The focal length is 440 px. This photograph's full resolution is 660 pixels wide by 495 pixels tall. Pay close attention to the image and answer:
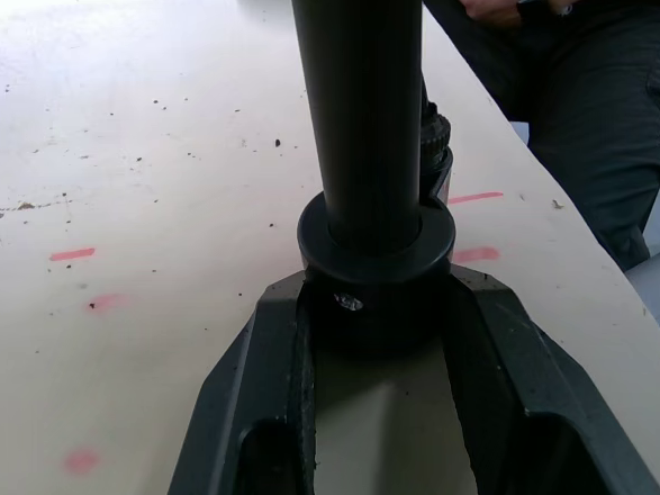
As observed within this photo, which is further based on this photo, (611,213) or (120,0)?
(611,213)

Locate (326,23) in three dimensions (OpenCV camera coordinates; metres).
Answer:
(0.000, -0.029, 0.056)

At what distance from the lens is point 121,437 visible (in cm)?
9.4

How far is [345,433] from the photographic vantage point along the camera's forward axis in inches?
3.58

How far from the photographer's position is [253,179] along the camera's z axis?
0.484 feet

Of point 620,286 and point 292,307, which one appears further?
point 620,286

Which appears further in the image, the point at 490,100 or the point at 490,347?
the point at 490,100

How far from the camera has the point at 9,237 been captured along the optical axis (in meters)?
0.14

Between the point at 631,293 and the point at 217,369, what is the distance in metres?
0.10

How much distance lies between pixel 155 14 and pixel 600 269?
0.804 feet

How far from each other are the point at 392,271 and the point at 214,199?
0.08m

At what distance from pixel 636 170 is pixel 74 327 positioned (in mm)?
475

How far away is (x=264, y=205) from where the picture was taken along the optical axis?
13.9cm

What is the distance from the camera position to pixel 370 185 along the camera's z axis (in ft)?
0.23

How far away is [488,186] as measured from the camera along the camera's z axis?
0.462ft

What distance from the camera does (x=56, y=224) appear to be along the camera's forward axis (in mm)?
138

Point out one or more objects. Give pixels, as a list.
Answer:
- person (603, 102)

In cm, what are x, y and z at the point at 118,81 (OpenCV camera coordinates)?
(-9.4, -7.4, 19.4)
